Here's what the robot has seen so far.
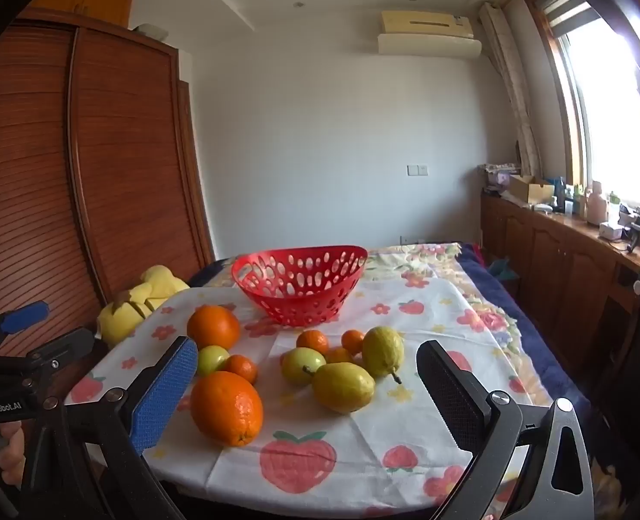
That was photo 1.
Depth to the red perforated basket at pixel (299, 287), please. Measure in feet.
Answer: Approximately 1.9 feet.
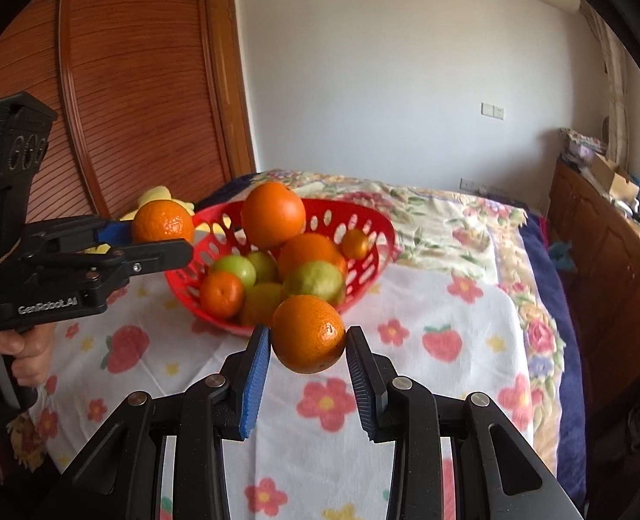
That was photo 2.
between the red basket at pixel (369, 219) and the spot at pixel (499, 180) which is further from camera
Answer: The spot at pixel (499, 180).
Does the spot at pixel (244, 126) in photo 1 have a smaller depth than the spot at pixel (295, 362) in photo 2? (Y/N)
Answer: N.
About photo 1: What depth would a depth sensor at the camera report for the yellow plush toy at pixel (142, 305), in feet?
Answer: Approximately 2.3 feet.
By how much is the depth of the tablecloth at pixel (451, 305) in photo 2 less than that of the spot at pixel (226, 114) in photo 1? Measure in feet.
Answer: 5.6 feet.
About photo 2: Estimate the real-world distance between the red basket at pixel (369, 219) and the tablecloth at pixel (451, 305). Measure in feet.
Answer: Approximately 0.5 feet.
